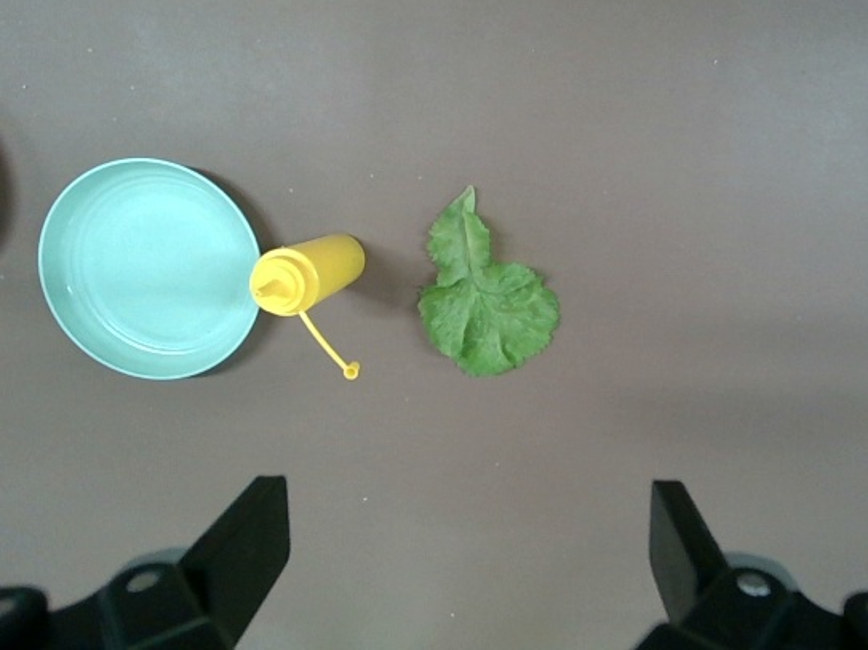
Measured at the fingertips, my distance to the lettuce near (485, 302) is 0.396 metres.
